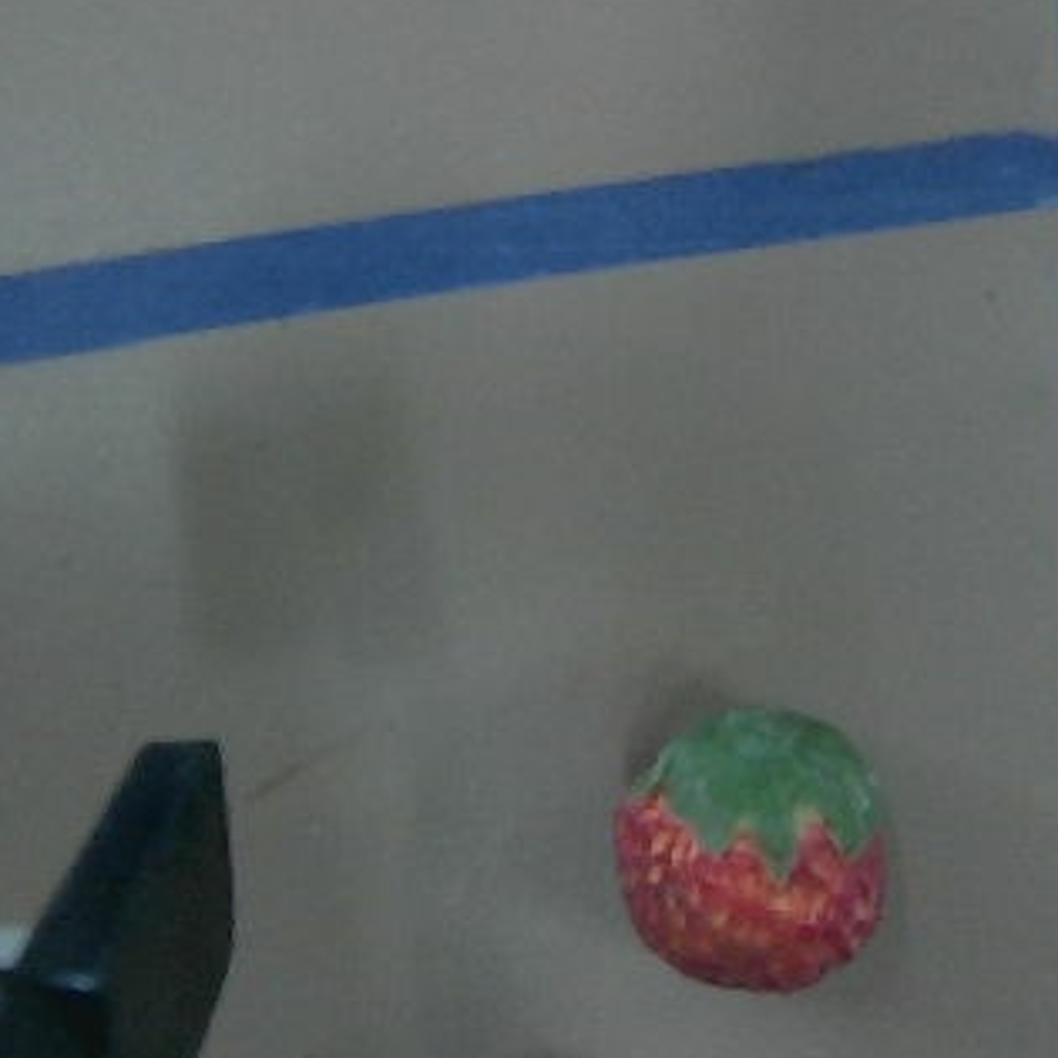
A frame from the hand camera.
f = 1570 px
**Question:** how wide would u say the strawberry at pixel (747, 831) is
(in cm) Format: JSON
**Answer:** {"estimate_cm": 3.0}

